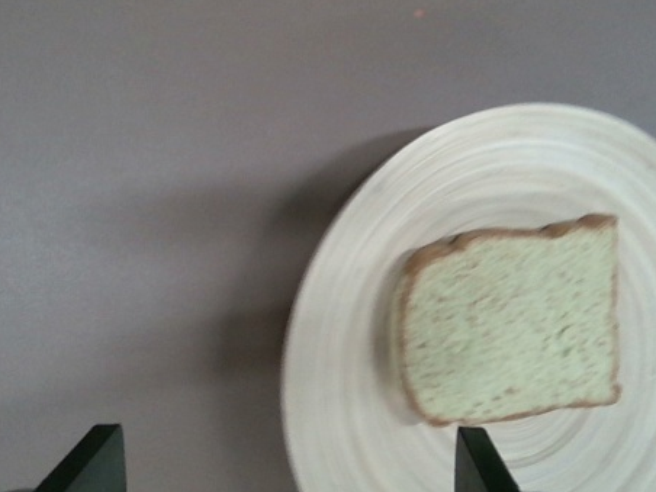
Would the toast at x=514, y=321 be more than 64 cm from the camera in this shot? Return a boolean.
false

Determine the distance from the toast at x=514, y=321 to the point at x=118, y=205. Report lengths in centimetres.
It's about 22.9 cm.

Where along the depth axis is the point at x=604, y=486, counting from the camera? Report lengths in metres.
It's 0.362 m away.

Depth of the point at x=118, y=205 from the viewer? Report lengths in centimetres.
Depth: 29.3 cm.

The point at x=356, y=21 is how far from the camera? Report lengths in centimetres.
Looks like 32.7 cm.

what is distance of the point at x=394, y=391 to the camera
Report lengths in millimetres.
326 mm, roughly.

